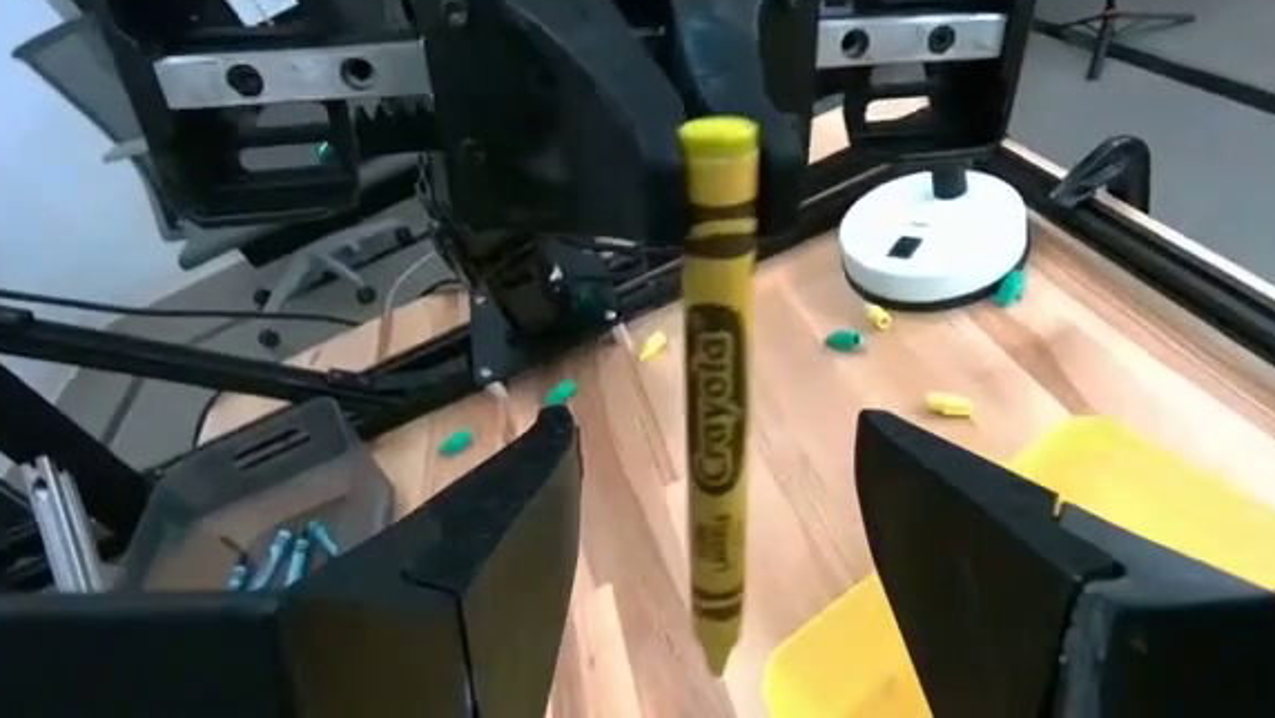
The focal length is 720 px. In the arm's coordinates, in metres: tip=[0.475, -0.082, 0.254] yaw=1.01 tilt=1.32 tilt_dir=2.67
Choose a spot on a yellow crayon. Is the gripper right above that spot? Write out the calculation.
Yellow crayon: pixel (714, 382)
Going straight down, the gripper lands at: (732, 438)
Error right in the picture ≈ 0.002 m
Error up in the picture ≈ -0.006 m (measured in the arm's xy plane; from this camera angle, the point appears above the landing spot)
Picture right, in the arm's axes = (cos(yaw), sin(yaw)) = (cos(1.01), sin(1.01)) = (0.532, 0.847)
Picture up, in the arm's axes = (-sin(yaw), cos(yaw)) = (-0.847, 0.532)
Move = error right · picture right + error up · picture up = 0.002 · (0.532, 0.847) + (-0.006) · (-0.847, 0.532) = (0.006, -0.001) m
Target = tip + move = (0.475, -0.082) + (0.006, -0.001) = (0.481, -0.083) m
Distance to move = √(0.006² + (-0.001)²) = 0.006 m
Lined up (within 0.02 m)? 0.006 < 0.02, so yes
